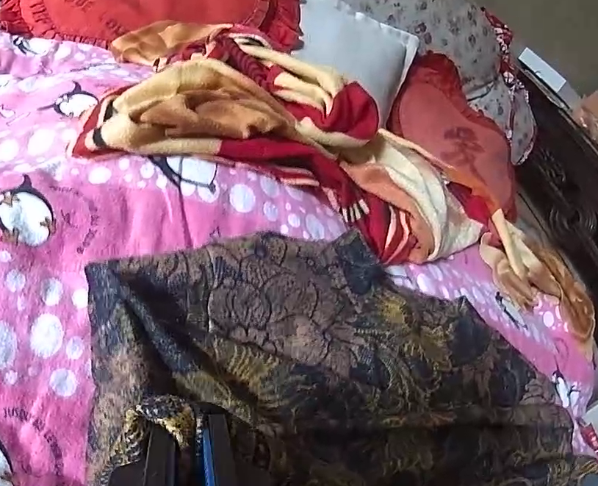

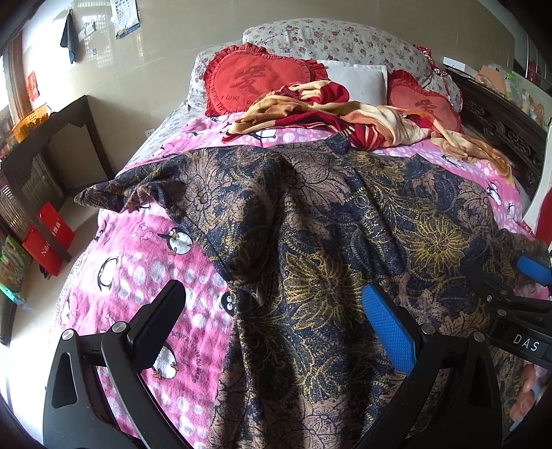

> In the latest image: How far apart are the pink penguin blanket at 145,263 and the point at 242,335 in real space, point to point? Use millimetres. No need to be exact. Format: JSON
{"value_mm": 138}
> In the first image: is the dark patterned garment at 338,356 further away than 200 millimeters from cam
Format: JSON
{"value": true}
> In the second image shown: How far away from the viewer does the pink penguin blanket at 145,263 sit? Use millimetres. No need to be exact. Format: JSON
{"value_mm": 210}
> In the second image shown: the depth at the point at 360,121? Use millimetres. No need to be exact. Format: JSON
{"value_mm": 328}
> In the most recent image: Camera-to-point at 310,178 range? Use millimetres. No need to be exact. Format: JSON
{"value_mm": 250}
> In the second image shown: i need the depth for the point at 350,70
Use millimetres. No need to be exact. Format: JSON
{"value_mm": 592}
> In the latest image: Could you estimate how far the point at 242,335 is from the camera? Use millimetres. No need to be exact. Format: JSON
{"value_mm": 165}
